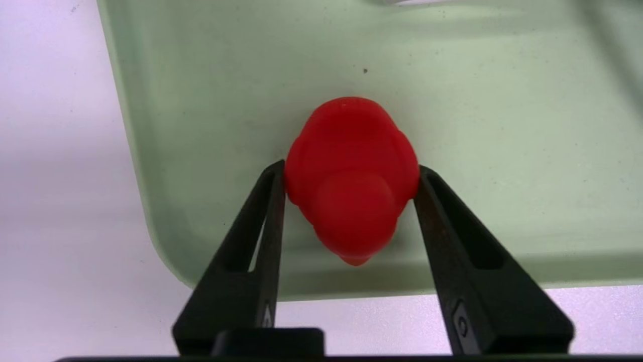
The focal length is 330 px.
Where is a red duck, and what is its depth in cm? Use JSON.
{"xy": [354, 176], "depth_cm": 11.0}
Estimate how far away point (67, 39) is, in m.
0.12
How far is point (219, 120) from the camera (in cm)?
12.5
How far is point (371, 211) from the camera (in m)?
0.11
